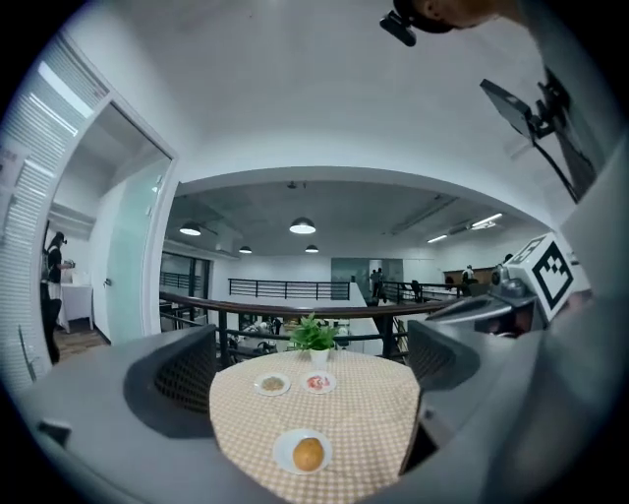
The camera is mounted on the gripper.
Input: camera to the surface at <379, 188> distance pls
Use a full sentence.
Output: The distance from the camera to the surface at <379, 188> is 134.4 in.
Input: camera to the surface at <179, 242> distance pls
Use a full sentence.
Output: The distance from the camera to the surface at <179, 242> is 141.6 in.
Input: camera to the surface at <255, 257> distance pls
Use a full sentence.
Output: The distance from the camera to the surface at <255, 257> is 275.1 in.
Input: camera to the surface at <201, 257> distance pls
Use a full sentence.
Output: The distance from the camera to the surface at <201, 257> is 197.5 in.
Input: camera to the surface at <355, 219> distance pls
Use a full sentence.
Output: The distance from the camera to the surface at <355, 219> is 209.0 in.
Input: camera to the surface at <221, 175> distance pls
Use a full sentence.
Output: The distance from the camera to the surface at <221, 175> is 47.9 in.
